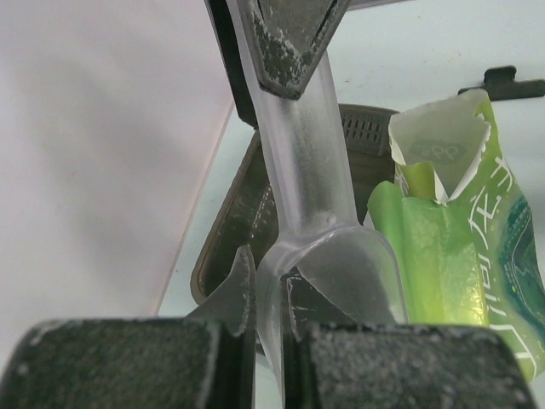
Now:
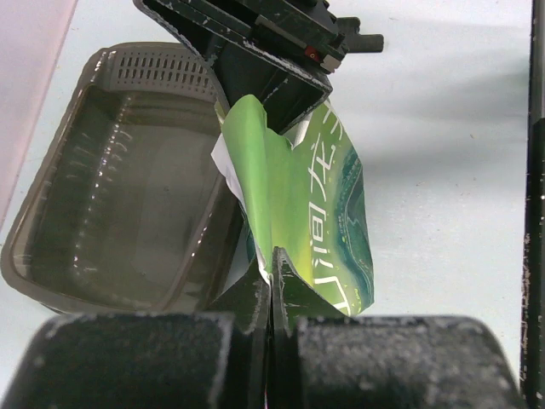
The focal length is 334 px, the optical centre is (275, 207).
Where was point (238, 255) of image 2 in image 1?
hidden
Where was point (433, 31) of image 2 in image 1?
out of view
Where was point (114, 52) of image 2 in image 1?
hidden
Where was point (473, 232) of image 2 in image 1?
out of view
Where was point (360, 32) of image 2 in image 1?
[516, 80]
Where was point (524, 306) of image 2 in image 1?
out of view
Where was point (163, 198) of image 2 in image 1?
hidden
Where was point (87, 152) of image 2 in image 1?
[250, 197]
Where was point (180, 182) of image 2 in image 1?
hidden
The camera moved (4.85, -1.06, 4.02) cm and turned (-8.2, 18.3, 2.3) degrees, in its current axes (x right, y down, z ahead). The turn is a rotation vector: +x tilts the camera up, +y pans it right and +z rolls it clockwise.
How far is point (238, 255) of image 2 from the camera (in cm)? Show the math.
Same point in image 1: hidden, so can't triangulate
Estimated depth ≈ 42.0 cm
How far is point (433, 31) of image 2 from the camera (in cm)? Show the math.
Same point in image 1: out of view, so can't triangulate
Estimated depth ≈ 44.8 cm
